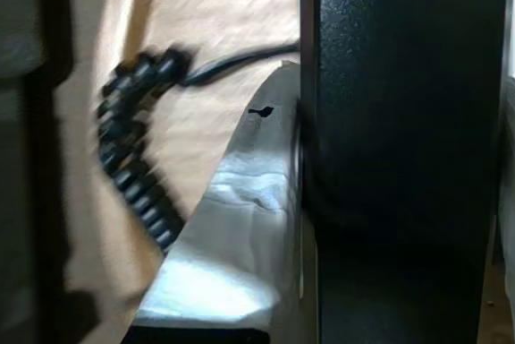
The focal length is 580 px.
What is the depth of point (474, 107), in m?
0.115
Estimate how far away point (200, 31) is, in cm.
23.4
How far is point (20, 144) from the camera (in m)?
0.725
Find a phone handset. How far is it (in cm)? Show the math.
Position in the image: (407, 53)
Endpoints: (300, 97), (502, 97)
Size in pixels = 502 − 300 = 202 px
Real size ≈ 4.0 cm
Distance from the camera = focal length × real size / size in pixels = 580 × 4.0 / 202 = 11.5 cm
